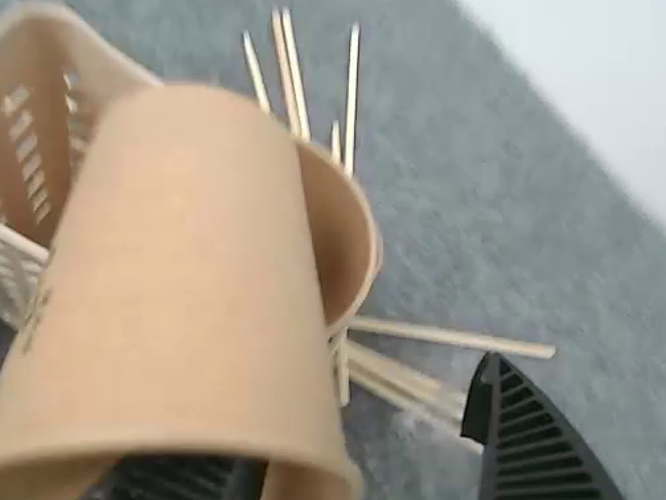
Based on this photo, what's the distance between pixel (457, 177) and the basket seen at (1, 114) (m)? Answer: 0.336 m.
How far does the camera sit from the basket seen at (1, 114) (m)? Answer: 0.230 m.
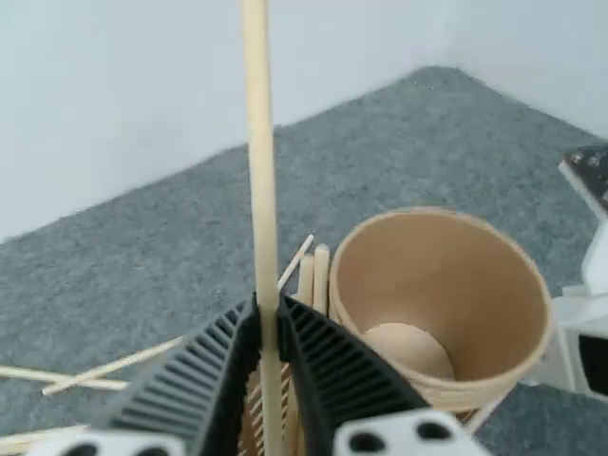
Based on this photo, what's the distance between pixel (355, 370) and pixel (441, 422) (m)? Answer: 0.022 m.
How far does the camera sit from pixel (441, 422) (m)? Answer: 0.073 m.
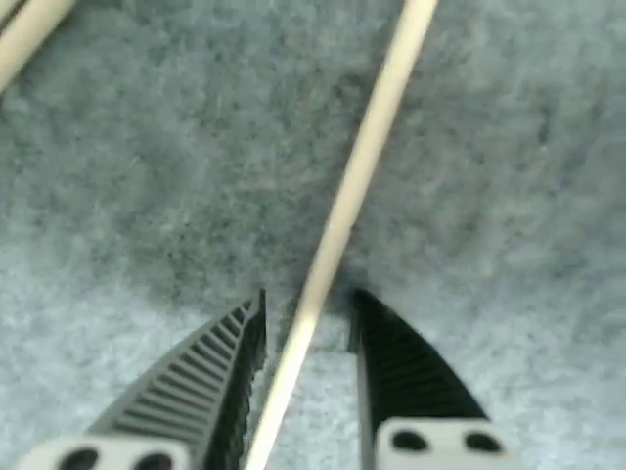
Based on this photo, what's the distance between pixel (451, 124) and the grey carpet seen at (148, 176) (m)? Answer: 0.081 m.
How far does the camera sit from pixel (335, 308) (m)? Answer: 0.135 m.
